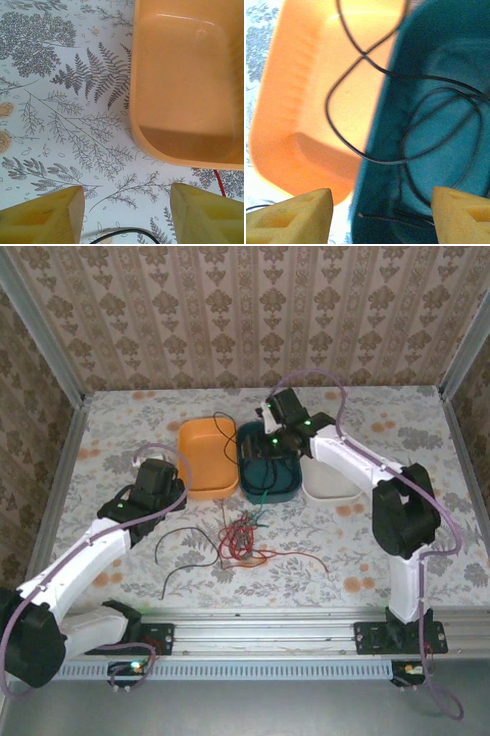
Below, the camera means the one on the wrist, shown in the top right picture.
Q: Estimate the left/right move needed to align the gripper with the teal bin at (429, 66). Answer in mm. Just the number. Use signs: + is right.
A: 52
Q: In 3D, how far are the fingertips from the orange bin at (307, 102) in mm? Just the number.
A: 225
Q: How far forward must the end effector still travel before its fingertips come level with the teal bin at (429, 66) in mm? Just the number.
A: 142
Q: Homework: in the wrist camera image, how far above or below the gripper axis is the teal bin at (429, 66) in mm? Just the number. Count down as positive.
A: -37
